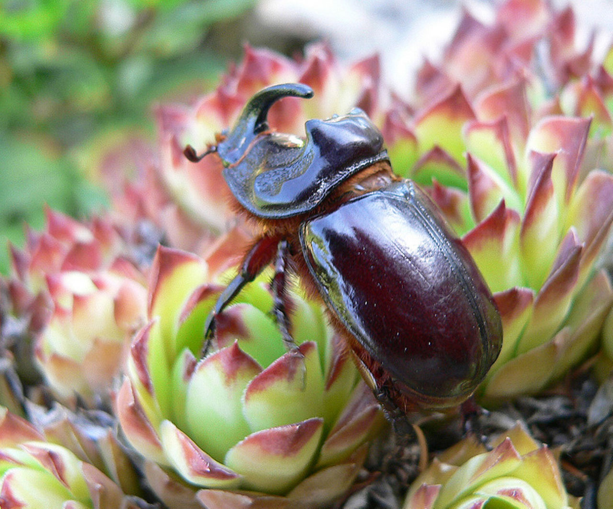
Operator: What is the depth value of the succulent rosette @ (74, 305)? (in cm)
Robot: 9.4 cm, roughly.
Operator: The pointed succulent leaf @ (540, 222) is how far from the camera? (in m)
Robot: The depth is 0.086 m.
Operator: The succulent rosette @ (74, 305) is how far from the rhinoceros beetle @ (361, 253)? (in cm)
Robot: ~3.0 cm
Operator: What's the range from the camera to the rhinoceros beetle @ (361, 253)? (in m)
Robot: 0.087 m from the camera.
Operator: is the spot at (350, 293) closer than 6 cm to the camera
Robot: no
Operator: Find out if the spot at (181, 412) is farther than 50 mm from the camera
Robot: yes
